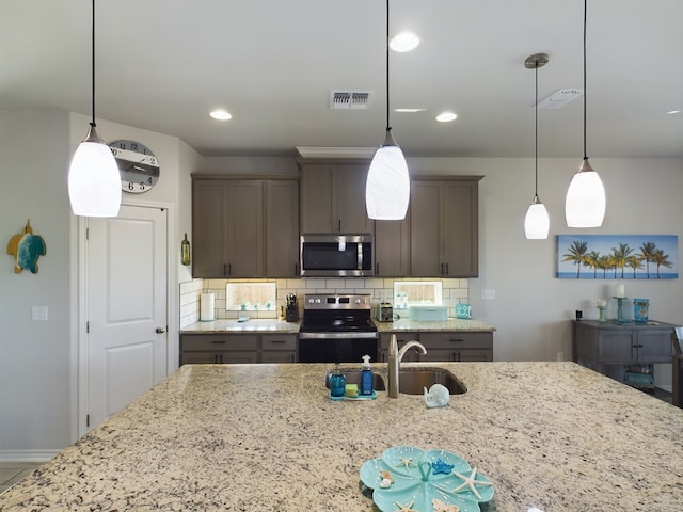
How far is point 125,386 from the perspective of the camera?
9.78 ft

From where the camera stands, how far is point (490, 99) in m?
2.55

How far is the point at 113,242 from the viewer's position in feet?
9.62

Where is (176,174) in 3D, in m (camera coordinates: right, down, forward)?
(-1.55, -0.77, 3.28)

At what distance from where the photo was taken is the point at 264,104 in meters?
2.61

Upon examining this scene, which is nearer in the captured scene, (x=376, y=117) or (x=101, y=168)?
(x=101, y=168)

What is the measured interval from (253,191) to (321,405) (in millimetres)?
2656

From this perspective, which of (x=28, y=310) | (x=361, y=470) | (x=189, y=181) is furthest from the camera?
(x=189, y=181)

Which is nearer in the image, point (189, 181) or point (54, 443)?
point (54, 443)

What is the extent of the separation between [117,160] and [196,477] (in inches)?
109

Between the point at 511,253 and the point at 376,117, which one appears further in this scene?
the point at 511,253

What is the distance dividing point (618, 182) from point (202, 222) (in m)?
4.72

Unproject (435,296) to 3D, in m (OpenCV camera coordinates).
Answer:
(1.09, 0.46, 4.00)

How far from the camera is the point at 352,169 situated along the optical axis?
358 centimetres

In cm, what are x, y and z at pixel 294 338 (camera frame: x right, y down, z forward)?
(-45, 78, 328)

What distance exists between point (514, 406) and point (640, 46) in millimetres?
2040

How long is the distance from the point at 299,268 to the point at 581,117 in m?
2.83

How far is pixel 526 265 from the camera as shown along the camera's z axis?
13.2 ft

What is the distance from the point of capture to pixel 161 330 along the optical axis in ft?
10.3

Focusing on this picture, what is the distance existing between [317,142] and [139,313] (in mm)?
2283

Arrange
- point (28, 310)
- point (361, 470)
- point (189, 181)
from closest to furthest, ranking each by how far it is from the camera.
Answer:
point (361, 470), point (28, 310), point (189, 181)

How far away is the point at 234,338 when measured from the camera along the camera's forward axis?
326 centimetres

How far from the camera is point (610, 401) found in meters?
1.55
